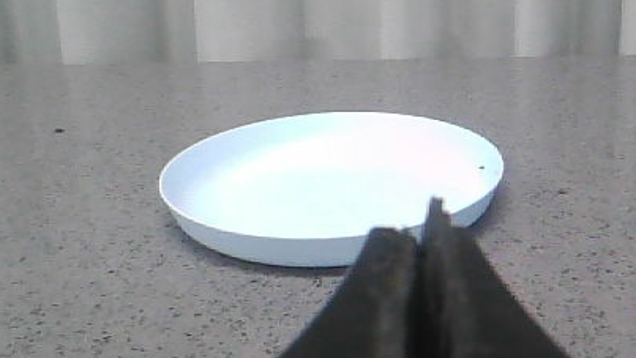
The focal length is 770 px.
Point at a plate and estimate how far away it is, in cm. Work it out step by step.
Location: (289, 191)
Endpoints: (160, 189), (494, 189)
Apparent span = 494 − 160 = 334 px
Actual span ≈ 17.6 cm
Distance = focal length × actual span ÷ apparent span = 770 × 17.6 ÷ 334 = 40.6 cm
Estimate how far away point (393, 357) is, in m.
0.080
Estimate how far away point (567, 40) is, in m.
0.773
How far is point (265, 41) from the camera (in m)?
0.760
